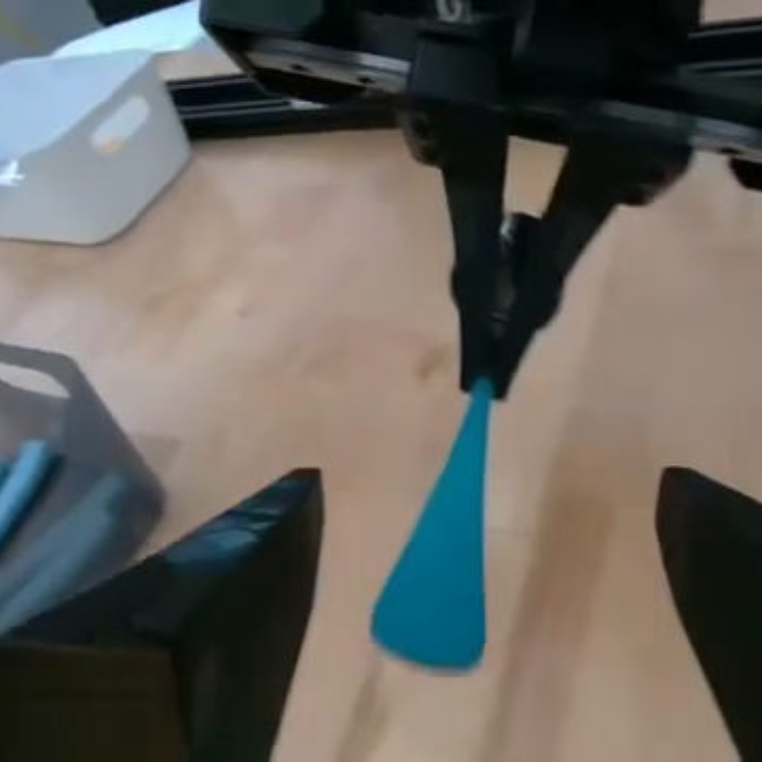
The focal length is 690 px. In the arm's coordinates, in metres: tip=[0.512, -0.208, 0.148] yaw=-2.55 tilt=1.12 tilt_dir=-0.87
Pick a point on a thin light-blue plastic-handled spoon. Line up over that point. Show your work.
Thin light-blue plastic-handled spoon: at (449, 555)
Going straight down, the gripper lands: below the image
Gap right in the image ~ -0.009 m
Gap up in the image ~ 0.004 m
Image right, in the arm's axes = (cos(yaw), sin(yaw)) = (cos(-2.55), sin(-2.55)) = (-0.830, -0.558)
Image up, in the arm's axes = (-sin(yaw), cos(yaw)) = (0.558, -0.830)
Move = gap right * image right + gap up * image up = -0.009 * (-0.830, -0.558) + 0.004 * (0.558, -0.830) = (0.010, 0.002) m
Target = tip + move = (0.512, -0.208) + (0.010, 0.002) = (0.522, -0.206) m
Length of the move = sqrt(0.010**2 + 0.002**2) = 0.010 m
Lined up before moving (within 0.02 m)? 0.010 < 0.02, so yes
